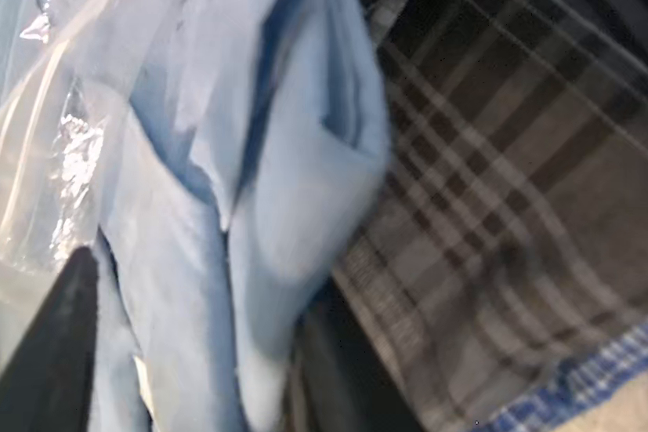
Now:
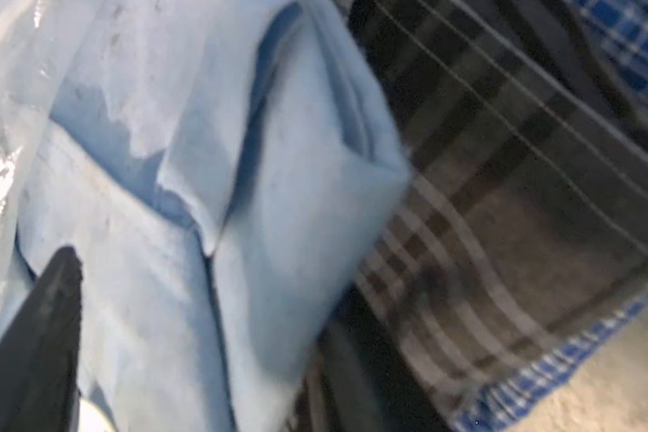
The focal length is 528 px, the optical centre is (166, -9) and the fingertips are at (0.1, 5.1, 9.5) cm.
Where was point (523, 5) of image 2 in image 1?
out of view
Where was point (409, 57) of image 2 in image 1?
[489, 40]
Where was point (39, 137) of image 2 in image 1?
[115, 110]
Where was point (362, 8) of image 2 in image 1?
out of view
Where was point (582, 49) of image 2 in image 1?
out of view
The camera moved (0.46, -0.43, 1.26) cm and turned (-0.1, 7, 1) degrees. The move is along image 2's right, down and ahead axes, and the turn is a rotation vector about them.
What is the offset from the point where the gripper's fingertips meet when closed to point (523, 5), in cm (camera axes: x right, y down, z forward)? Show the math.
Same point in image 1: out of view, so can't triangulate
Depth by eye ≈ 11.7 cm
Right of the camera = (x − centre x) × depth / focal length = (523 − 166) × 11.7 / 528 = 7.9 cm
Down from the camera = (y − centre y) × depth / focal length = (5 − (-9)) × 11.7 / 528 = 0.3 cm
Offset = (right, down, depth) − fingertips = (7.9, 0.3, 11.7) − (0.1, 5.1, 9.5) = (7.8, -4.8, 2.2) cm
Between the fingers? no
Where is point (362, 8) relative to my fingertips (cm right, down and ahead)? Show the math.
Same point in image 1: out of view, so can't triangulate
Depth by eye ≈ 13.2 cm
Right of the camera = (x − centre x) × depth / focal length = (362 − 166) × 13.2 / 528 = 4.9 cm
Down from the camera = (y − centre y) × depth / focal length = (8 − (-9)) × 13.2 / 528 = 0.4 cm
Offset = (right, down, depth) − fingertips = (4.9, 0.4, 13.2) − (0.1, 5.1, 9.5) = (4.8, -4.7, 3.7) cm
Between the fingers? no
